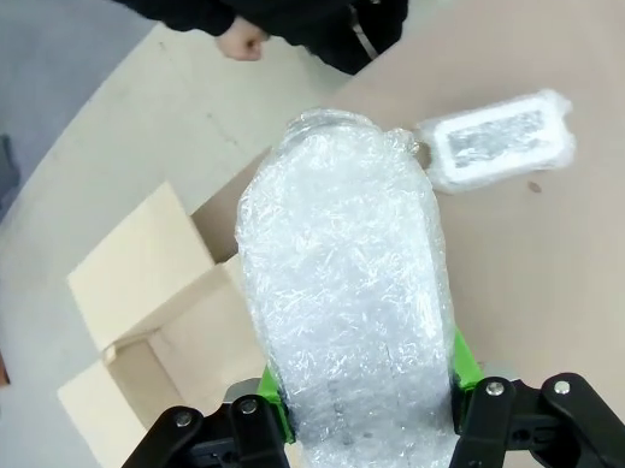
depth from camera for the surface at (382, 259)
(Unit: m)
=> 0.103
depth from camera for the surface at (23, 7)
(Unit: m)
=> 1.912
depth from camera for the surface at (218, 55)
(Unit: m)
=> 1.528
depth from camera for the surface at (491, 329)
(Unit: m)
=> 0.494
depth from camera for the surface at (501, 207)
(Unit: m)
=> 0.480
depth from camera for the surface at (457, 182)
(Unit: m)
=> 0.447
